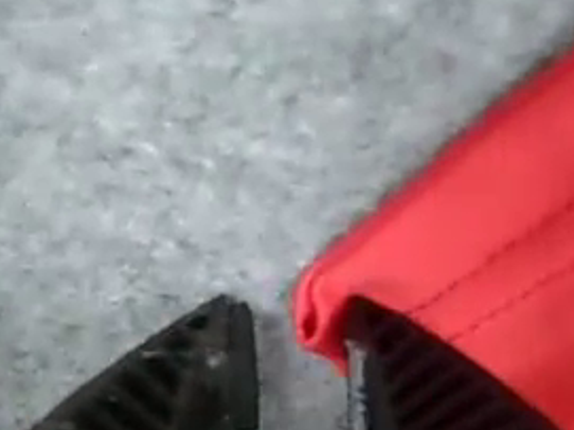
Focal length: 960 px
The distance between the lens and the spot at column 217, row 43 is 4.1 inches.
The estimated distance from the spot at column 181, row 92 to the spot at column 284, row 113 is 0.5 inches.
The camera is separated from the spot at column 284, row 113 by 4.2 inches.
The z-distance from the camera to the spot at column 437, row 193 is 4.3 inches.
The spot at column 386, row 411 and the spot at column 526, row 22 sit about 1.8 inches from each other.
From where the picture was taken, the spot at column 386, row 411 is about 4.2 inches away.
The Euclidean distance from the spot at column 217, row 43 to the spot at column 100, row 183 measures 0.9 inches.
